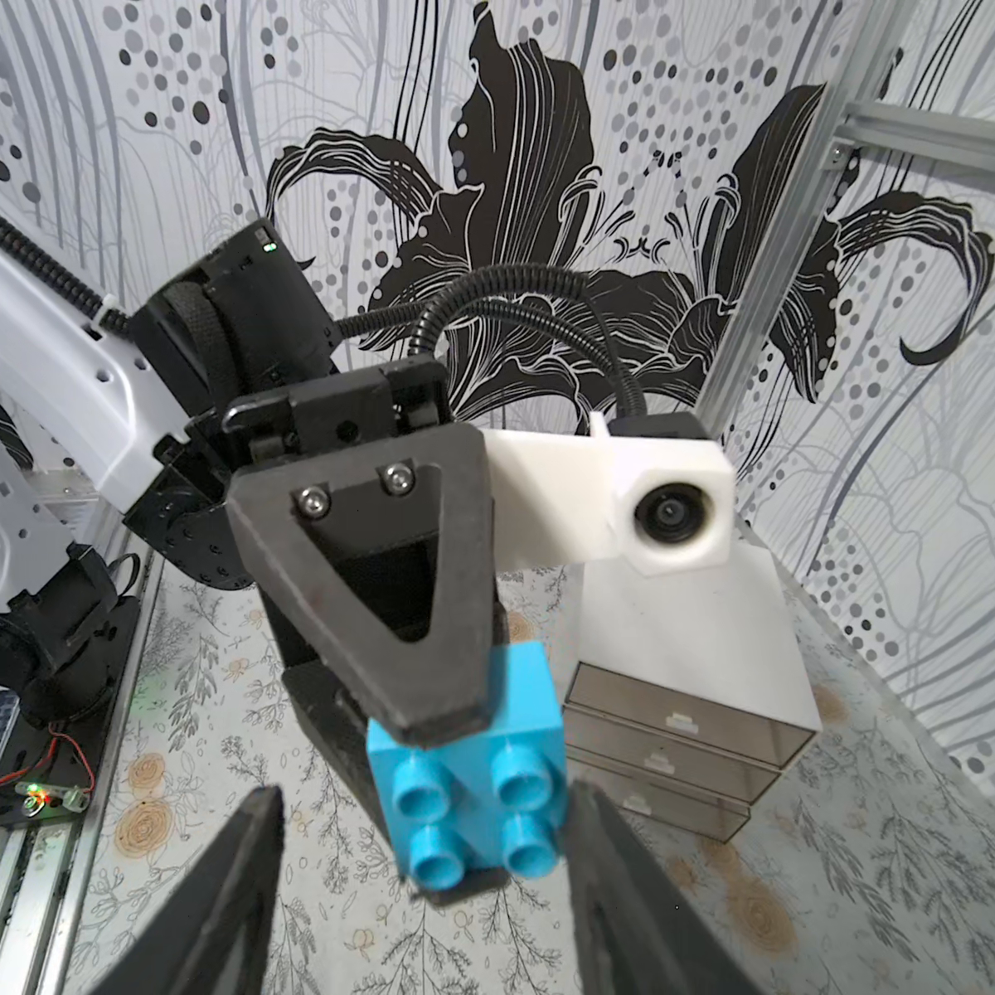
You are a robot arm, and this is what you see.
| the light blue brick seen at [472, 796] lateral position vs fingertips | 7 mm to the right |
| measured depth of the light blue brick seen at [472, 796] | 92 mm |
